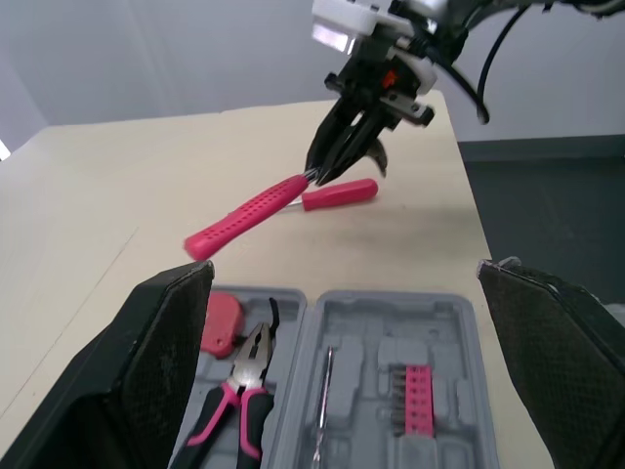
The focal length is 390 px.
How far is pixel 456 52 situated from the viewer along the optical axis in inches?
10.80

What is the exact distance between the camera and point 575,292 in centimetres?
7.0

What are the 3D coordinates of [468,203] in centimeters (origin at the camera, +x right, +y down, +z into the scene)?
(15.8, -3.2, 39.6)

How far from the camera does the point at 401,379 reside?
253mm

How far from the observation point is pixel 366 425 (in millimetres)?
235

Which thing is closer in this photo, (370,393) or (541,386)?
(541,386)

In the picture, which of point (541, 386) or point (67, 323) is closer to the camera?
point (541, 386)

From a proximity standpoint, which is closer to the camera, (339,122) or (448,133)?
(339,122)

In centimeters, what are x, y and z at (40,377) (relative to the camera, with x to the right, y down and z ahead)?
(-22.8, 11.8, 31.6)

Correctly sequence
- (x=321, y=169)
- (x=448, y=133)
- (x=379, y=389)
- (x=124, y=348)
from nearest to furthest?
1. (x=124, y=348)
2. (x=379, y=389)
3. (x=321, y=169)
4. (x=448, y=133)

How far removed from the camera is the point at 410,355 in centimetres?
26.1

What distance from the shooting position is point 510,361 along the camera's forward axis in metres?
0.09

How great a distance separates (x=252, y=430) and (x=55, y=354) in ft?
0.69

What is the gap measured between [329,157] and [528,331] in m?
0.24

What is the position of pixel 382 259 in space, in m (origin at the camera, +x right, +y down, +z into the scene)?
(0.061, 0.022, 0.352)

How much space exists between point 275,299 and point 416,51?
213mm

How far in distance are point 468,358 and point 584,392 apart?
0.679ft

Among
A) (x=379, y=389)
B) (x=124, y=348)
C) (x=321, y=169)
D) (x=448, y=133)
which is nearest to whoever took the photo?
(x=124, y=348)

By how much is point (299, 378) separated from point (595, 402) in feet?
0.71

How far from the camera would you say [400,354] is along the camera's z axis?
10.33 inches

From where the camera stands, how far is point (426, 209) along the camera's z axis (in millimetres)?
398

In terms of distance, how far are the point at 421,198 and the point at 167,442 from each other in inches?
14.91

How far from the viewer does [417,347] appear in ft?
0.87
